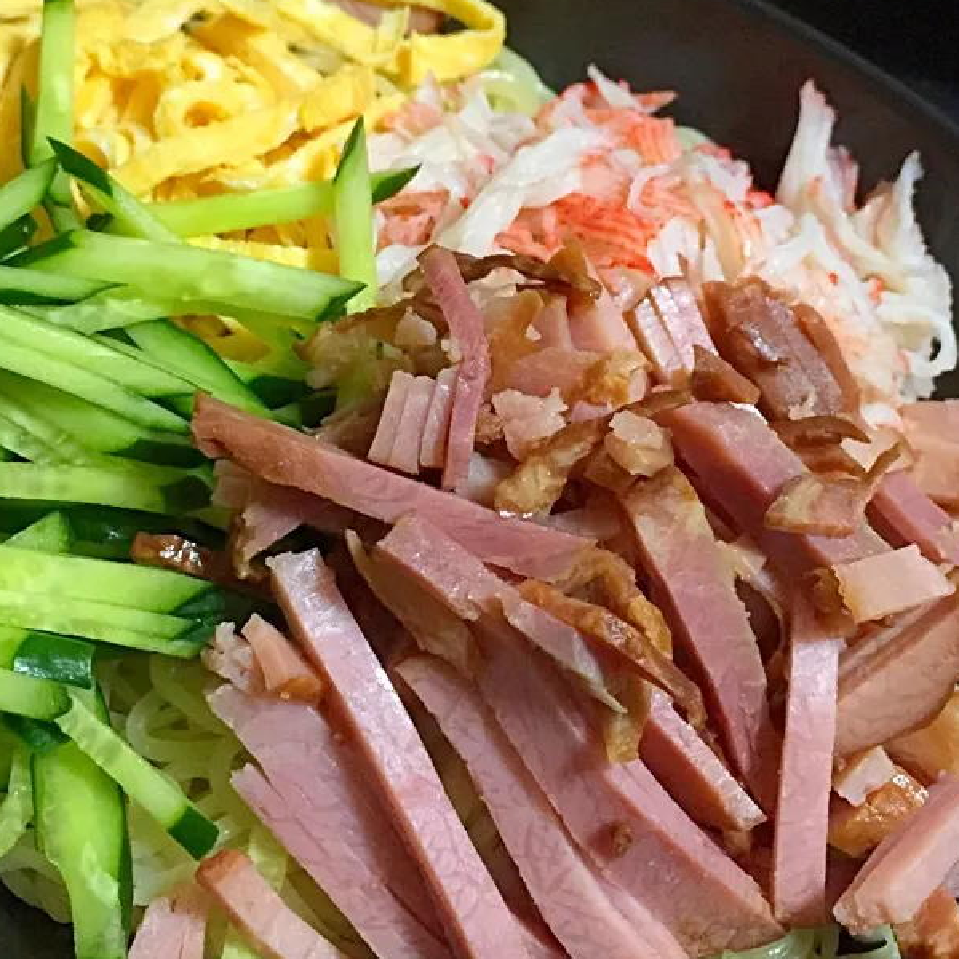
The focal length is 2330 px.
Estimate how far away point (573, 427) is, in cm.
33.2
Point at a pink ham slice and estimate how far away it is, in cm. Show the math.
Location: (585, 767)
Opposite edges: (397, 528), (736, 947)
Size in the image = sqrt((736 - 397)**2 + (947 - 528)**2) = 539 px
Actual size ~ 7.4 cm
Depth = focal length * actual size / size in the image = 2330 * 7.4 / 539 = 32.0 cm
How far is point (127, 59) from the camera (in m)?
0.403
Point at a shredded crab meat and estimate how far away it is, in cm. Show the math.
Location: (672, 213)
Opposite edges: (374, 136), (950, 290)
Size in the image = sqrt((950 - 374)**2 + (290 - 136)**2) = 596 px
Actual size ~ 10.2 cm
Depth = focal length * actual size / size in the image = 2330 * 10.2 / 596 = 39.9 cm
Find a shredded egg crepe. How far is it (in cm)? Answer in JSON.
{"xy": [159, 67], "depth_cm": 40.2}
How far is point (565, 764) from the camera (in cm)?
32.1
